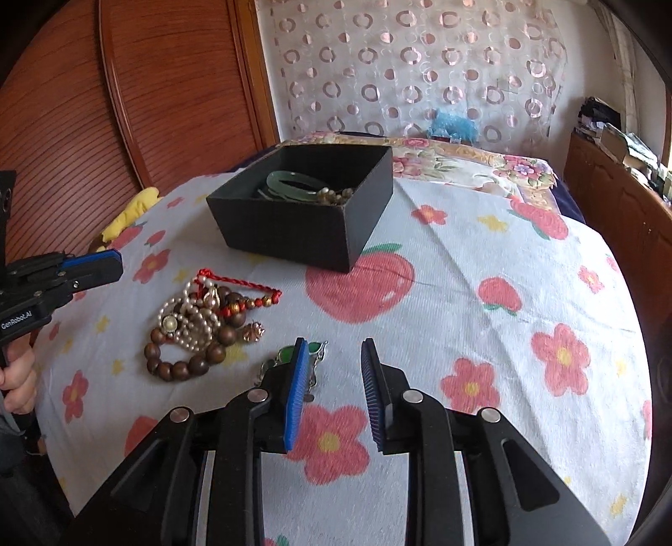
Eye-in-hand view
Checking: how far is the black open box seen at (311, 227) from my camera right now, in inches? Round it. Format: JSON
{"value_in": 7}

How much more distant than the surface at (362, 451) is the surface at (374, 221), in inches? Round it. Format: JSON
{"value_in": 4}

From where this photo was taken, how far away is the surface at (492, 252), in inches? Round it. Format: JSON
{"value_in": 7}

